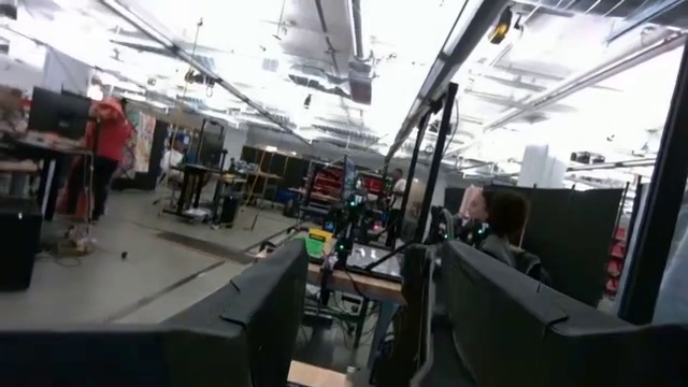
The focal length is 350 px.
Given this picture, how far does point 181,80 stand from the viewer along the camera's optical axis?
560.4 cm

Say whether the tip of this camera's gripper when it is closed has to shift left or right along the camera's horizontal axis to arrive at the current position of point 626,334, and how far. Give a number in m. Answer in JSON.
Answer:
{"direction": "right", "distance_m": 0.027}

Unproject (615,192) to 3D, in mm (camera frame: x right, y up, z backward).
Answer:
(2256, 28, -2885)

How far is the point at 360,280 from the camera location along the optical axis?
5.439ft

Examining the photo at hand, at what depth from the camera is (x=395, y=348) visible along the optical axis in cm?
56.3

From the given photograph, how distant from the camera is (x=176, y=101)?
5.715 metres

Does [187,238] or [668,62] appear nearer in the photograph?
[668,62]

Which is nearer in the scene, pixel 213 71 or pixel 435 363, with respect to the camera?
pixel 435 363

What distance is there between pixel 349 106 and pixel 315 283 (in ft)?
14.096

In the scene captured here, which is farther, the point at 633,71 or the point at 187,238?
the point at 187,238

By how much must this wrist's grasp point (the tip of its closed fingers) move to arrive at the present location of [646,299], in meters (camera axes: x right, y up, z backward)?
(0.481, -0.149, -0.453)

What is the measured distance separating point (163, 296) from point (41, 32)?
175.94 inches

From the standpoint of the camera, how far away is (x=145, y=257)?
12.712 feet

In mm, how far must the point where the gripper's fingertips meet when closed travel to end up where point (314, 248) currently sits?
1941

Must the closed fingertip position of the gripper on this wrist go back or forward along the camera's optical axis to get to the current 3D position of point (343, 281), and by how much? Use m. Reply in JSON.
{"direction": "forward", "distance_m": 1.538}

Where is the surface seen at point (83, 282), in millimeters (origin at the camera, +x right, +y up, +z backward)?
(-2270, -742, -2973)

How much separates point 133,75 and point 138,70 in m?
0.108

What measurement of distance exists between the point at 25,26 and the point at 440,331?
6.695 m

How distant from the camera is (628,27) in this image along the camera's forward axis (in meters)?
2.341

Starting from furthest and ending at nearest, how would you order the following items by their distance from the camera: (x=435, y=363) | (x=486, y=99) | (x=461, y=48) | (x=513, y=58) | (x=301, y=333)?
(x=486, y=99)
(x=513, y=58)
(x=301, y=333)
(x=461, y=48)
(x=435, y=363)

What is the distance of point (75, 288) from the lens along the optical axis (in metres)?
2.838

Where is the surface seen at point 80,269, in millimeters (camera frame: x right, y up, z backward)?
(-2469, -677, -3194)

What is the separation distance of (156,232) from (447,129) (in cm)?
461.3

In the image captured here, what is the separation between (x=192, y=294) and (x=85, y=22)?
4.581 meters

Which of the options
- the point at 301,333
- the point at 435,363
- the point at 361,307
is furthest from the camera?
the point at 361,307

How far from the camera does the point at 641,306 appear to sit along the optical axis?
0.564m

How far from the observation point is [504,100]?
4619 mm
